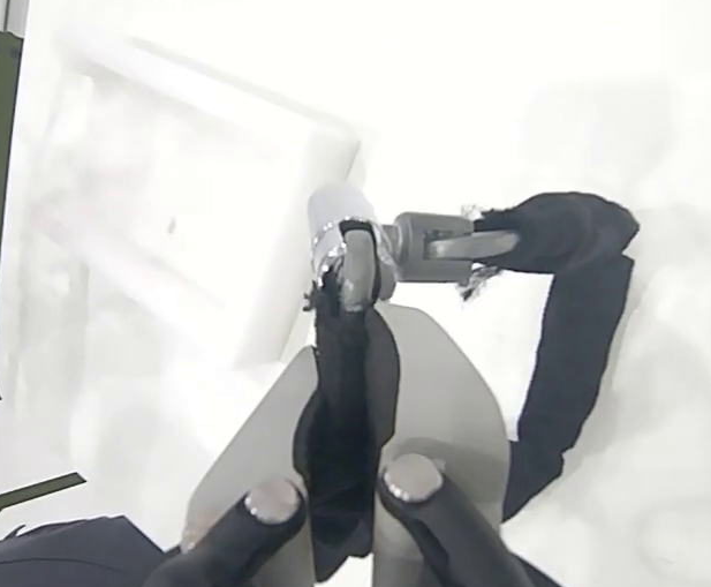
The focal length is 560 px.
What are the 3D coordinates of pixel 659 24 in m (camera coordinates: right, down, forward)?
(0.137, -0.120, 0.260)

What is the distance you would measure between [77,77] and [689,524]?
1.739ft

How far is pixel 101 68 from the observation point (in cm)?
41.8

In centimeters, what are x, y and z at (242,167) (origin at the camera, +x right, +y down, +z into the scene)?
(-7.4, -8.2, 37.4)

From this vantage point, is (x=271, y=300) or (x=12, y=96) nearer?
(x=271, y=300)

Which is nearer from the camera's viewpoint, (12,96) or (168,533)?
(168,533)

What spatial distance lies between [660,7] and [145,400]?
0.438 meters

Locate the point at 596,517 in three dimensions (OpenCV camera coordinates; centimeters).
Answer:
(12.6, 11.6, 27.6)

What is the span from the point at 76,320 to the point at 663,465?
19.21 inches

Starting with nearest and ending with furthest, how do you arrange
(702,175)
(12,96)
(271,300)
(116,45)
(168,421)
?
(702,175) → (271,300) → (116,45) → (168,421) → (12,96)

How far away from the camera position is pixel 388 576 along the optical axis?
81 mm

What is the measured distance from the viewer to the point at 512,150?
296mm

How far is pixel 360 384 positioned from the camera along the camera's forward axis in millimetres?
112

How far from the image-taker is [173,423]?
0.447m

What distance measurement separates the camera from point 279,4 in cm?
37.3

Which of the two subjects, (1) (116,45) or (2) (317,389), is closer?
(2) (317,389)

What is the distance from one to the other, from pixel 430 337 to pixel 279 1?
1.093 feet

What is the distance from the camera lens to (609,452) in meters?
0.273

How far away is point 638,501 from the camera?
10.42 inches

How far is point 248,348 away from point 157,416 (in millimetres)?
165

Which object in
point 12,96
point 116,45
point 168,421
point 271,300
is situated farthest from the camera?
point 12,96

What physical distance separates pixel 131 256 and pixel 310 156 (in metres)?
0.180

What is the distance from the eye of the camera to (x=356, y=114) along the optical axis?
0.345m
